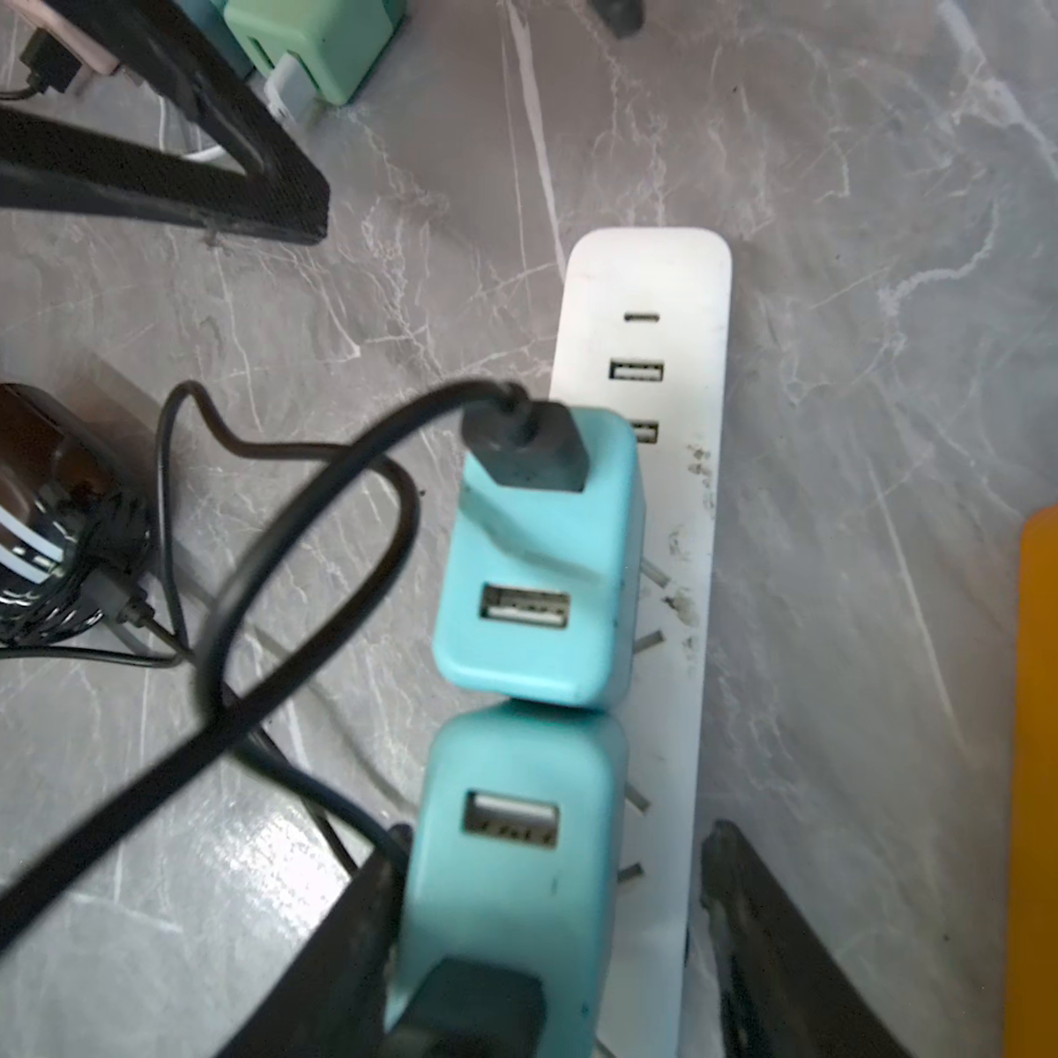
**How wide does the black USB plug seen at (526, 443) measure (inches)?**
0.6 in

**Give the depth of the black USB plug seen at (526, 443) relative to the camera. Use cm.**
7.9 cm

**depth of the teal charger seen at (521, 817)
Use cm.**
7.9 cm

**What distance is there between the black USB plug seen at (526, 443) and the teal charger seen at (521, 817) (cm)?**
4.6 cm

